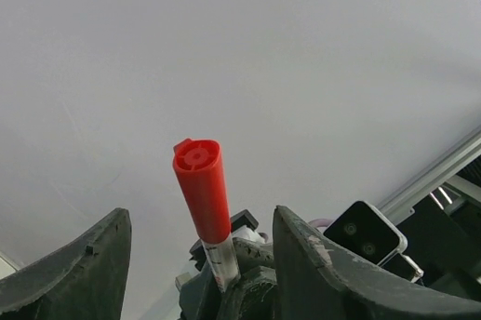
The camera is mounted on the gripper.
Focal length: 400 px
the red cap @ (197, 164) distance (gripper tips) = 2.2 in
